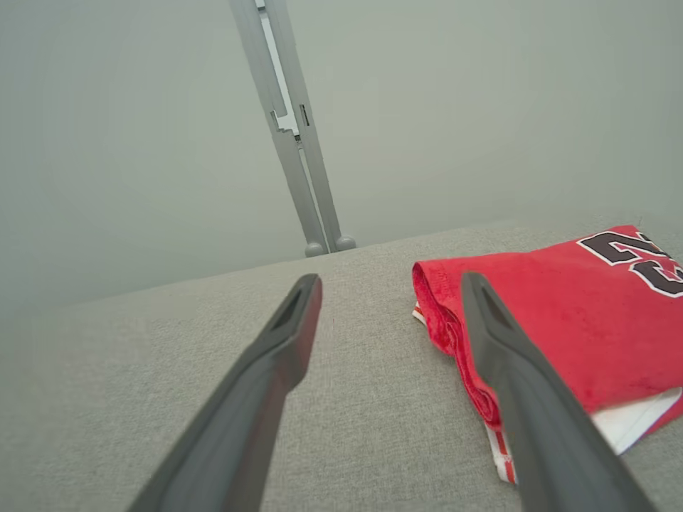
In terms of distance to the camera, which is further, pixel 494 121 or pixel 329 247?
pixel 329 247

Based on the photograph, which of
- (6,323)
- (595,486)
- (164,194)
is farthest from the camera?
(164,194)

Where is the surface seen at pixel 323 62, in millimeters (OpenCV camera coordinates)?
(-29, -320, 579)

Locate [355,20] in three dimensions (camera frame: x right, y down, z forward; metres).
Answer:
(0.022, -0.373, 0.548)

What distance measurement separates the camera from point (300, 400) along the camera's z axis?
248 millimetres

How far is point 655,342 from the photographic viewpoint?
0.623 ft

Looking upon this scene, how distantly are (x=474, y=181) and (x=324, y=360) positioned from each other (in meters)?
0.54

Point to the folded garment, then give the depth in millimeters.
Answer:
(599, 313), 215 millimeters

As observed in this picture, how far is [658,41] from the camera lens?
1.738 feet

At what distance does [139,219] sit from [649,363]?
78.9cm

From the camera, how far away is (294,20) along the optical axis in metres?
0.55

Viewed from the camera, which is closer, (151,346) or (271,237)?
(151,346)

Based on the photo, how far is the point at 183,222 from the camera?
72.0 cm

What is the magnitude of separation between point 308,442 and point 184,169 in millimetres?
588

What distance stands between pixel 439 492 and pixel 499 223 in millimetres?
332

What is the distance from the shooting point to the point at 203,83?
0.60 meters

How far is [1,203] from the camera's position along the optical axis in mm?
695

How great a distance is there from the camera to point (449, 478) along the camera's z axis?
0.18 metres
